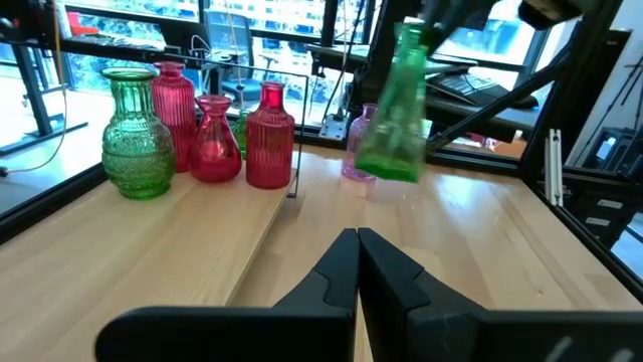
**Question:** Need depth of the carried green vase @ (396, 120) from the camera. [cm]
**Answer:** 27 cm

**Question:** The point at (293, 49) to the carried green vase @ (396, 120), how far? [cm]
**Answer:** 308 cm

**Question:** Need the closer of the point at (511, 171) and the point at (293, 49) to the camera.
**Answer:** The point at (511, 171)

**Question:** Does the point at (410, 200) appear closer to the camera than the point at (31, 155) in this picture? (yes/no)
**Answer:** Yes

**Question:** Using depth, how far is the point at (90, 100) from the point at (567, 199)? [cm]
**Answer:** 382 cm

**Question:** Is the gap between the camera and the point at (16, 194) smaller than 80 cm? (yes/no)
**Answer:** No

